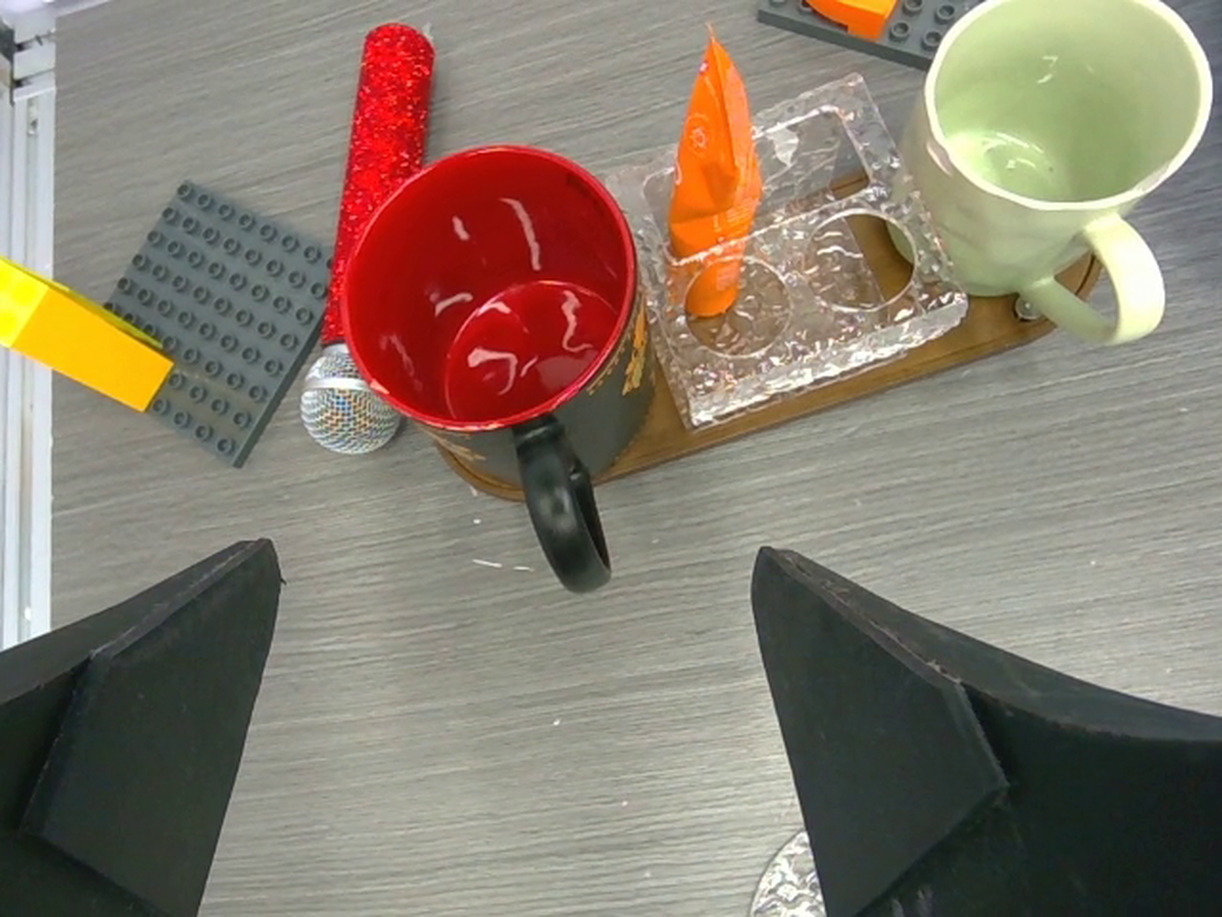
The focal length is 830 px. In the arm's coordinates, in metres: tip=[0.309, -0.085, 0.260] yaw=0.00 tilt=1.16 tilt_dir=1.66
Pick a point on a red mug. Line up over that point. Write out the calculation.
Red mug: pixel (489, 291)
Spot straight below the gripper: (625, 642)
Error right in the picture ≈ -0.052 m
Error up in the picture ≈ 0.155 m
Picture right, in the arm's axes = (cos(yaw), sin(yaw)) = (cos(0.00), sin(0.00)) = (1.000, 0.000)
Picture up, in the arm's axes = (-sin(yaw), cos(yaw)) = (0.000, 1.000)
Move = error right * picture right + error up * picture up = -0.052 * (1.000, 0.000) + 0.155 * (0.000, 1.000) = (-0.052, 0.155) m
New position = tip + move = (0.309, -0.085) + (-0.052, 0.155) = (0.257, 0.070) m
Length of the move = sqrt((-0.052)^2 + 0.155^2) = 0.163 m
Lined up to begin with (within 0.02 m)? 0.163 >= 0.02, so no
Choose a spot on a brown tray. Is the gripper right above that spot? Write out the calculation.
Brown tray: pixel (990, 333)
Spot straight below the gripper: (625, 642)
Error right in the picture ≈ 0.163 m
Error up in the picture ≈ 0.124 m
Picture right, in the arm's axes = (cos(yaw), sin(yaw)) = (cos(0.00), sin(0.00)) = (1.000, 0.000)
Picture up, in the arm's axes = (-sin(yaw), cos(yaw)) = (0.000, 1.000)
Move = error right * picture right + error up * picture up = 0.163 * (1.000, 0.000) + 0.124 * (0.000, 1.000) = (0.163, 0.124) m
New position = tip + move = (0.309, -0.085) + (0.163, 0.124) = (0.472, 0.039) m
Length of the move = sqrt(0.163^2 + 0.124^2) = 0.205 m
Lined up (within 0.02 m)? 0.205 >= 0.02, so no
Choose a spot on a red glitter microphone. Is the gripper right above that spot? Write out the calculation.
Red glitter microphone: pixel (350, 421)
Spot straight below the gripper: (625, 642)
Error right in the picture ≈ -0.122 m
Error up in the picture ≈ 0.101 m
Picture right, in the arm's axes = (cos(yaw), sin(yaw)) = (cos(0.00), sin(0.00)) = (1.000, 0.000)
Picture up, in the arm's axes = (-sin(yaw), cos(yaw)) = (0.000, 1.000)
Move = error right * picture right + error up * picture up = -0.122 * (1.000, 0.000) + 0.101 * (0.000, 1.000) = (-0.122, 0.101) m
New position = tip + move = (0.309, -0.085) + (-0.122, 0.101) = (0.187, 0.016) m
Length of the move = sqrt((-0.122)^2 + 0.101^2) = 0.158 m
Lined up (within 0.02 m)? 0.158 >= 0.02, so no
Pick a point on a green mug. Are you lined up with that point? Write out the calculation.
Green mug: pixel (1058, 123)
Spot straight below the gripper: (625, 642)
Error right in the picture ≈ 0.190 m
Error up in the picture ≈ 0.200 m
Picture right, in the arm's axes = (cos(yaw), sin(yaw)) = (cos(0.00), sin(0.00)) = (1.000, 0.000)
Picture up, in the arm's axes = (-sin(yaw), cos(yaw)) = (0.000, 1.000)
Move = error right * picture right + error up * picture up = 0.190 * (1.000, 0.000) + 0.200 * (0.000, 1.000) = (0.190, 0.200) m
New position = tip + move = (0.309, -0.085) + (0.190, 0.200) = (0.499, 0.115) m
Length of the move = sqrt(0.190^2 + 0.200^2) = 0.276 m
Lined up (within 0.02 m)? 0.276 >= 0.02, so no
